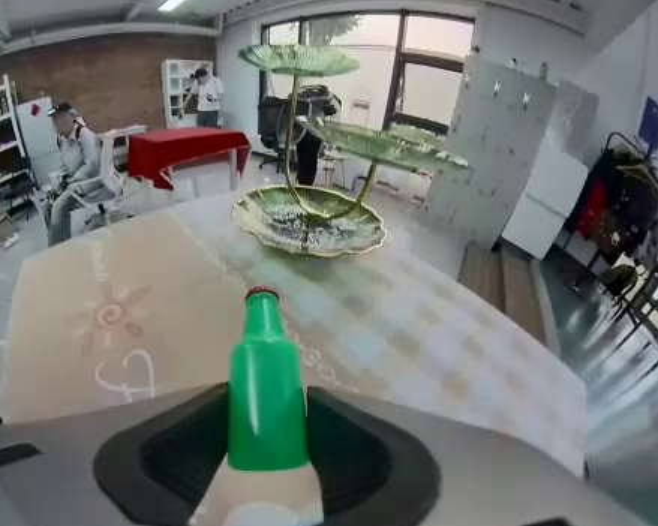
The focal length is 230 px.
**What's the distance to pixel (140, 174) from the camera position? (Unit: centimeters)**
About 125.9cm.

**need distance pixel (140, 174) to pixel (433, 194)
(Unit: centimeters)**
About 284.1cm.

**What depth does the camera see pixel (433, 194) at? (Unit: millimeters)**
About 2529mm.

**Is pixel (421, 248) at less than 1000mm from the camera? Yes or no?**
No.

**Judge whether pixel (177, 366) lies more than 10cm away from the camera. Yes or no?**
Yes.

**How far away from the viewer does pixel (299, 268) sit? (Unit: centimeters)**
About 32.0cm.

